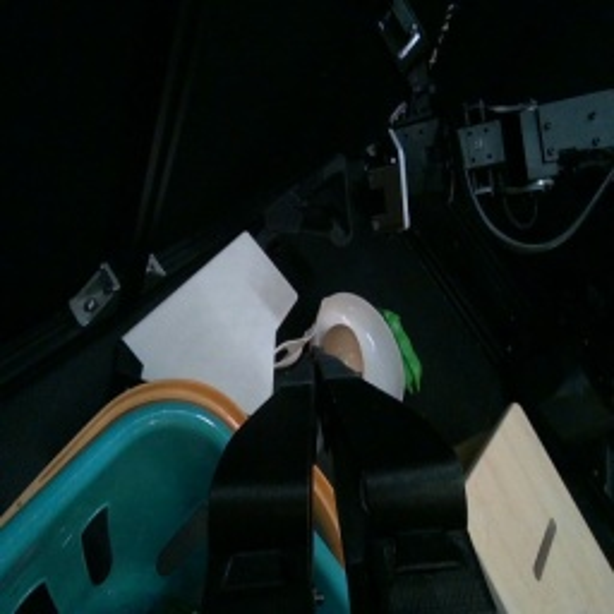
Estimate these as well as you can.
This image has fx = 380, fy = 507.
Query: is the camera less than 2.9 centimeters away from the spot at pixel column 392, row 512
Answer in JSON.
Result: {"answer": false}
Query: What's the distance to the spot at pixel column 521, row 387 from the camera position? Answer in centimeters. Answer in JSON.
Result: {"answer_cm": 57.9}
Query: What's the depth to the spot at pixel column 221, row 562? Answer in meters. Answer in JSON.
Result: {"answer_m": 0.069}
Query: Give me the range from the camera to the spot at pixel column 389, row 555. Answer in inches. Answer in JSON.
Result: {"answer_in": 2.8}
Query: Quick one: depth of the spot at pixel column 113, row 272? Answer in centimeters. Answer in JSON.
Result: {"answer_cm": 27.8}
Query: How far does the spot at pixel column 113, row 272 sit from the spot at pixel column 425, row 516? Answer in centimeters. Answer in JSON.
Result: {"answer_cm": 27.1}
